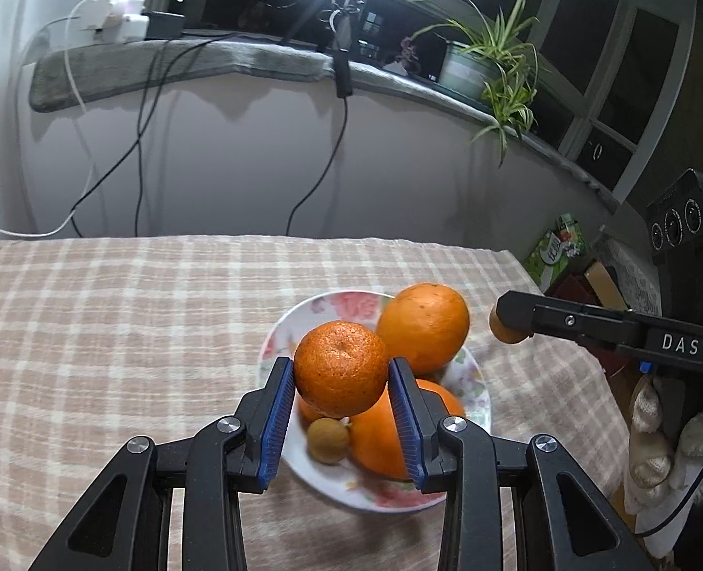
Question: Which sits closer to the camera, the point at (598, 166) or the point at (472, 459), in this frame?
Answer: The point at (472, 459).

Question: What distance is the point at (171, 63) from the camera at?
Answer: Approximately 26.0 cm.

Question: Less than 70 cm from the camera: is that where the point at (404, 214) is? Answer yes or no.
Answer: Yes.

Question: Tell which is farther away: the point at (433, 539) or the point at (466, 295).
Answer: The point at (466, 295).

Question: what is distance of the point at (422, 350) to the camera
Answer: Approximately 19.7 cm.

